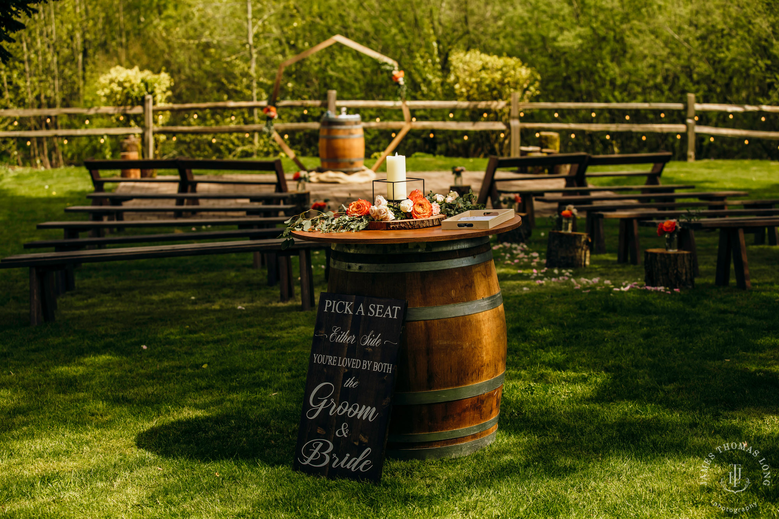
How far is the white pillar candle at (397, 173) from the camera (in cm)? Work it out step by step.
Edge pixels: (397, 153), (398, 200)
Physical span ≈ 22.9 cm
Apparent span = √((398 - 397)² + (200 - 153)²) = 47 px
Focal length ≈ 710 px
Distance = focal length × physical span / apparent span = 710 × 22.9 / 47 = 345.9 cm
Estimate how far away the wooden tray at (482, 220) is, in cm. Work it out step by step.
Edge pixels: (444, 219), (511, 218)
Physical span ≈ 30.8 cm
Apparent span = √((511 - 444)² + (219 - 218)²) = 67 px
Distance = focal length × physical span / apparent span = 710 × 30.8 / 67 = 326.4 cm
